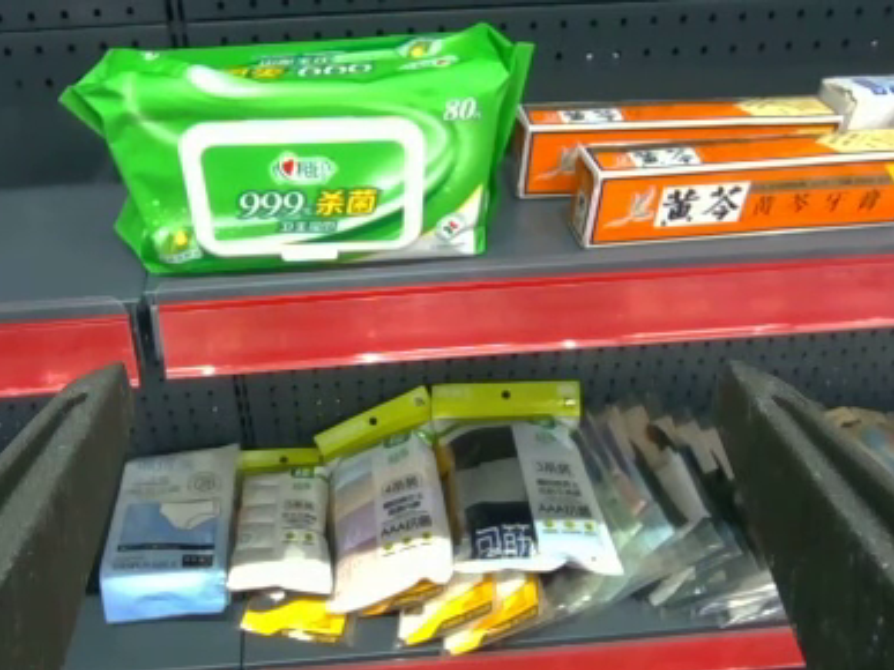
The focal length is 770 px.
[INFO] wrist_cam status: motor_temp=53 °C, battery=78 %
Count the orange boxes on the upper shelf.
There are two orange boxes.
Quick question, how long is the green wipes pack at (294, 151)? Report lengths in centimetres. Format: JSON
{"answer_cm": 18.3}
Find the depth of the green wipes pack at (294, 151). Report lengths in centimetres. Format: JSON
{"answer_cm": 35.0}
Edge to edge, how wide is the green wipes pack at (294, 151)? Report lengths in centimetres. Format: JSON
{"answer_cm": 10.6}
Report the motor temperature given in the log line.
53 °C
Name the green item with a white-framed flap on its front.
A pack of wipes
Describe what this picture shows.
Two dark store shelves with red edge strips hold a green pack of wipes, orange boxes and a row of packaged goods, with dark gripper fingers at the left and right edges.
